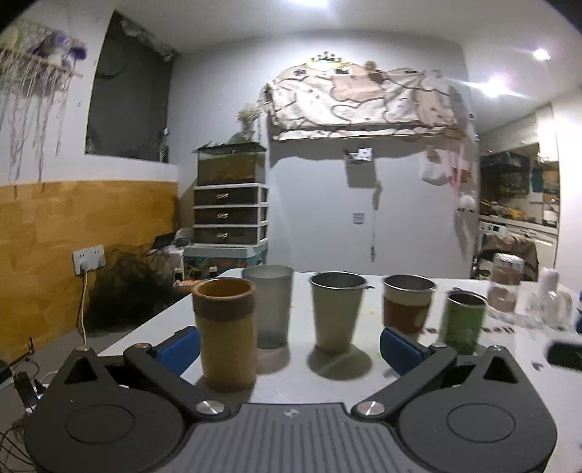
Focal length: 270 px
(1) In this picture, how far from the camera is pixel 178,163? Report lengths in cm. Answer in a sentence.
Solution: In camera coordinates, pixel 178,163 has a depth of 131 cm.
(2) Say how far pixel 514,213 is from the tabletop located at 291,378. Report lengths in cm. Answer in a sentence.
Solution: From pixel 514,213 to the tabletop located at 291,378 it is 293 cm.
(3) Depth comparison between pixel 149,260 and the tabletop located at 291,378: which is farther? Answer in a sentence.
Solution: Looking at pixel 149,260 and the tabletop located at 291,378, the one further back is pixel 149,260.
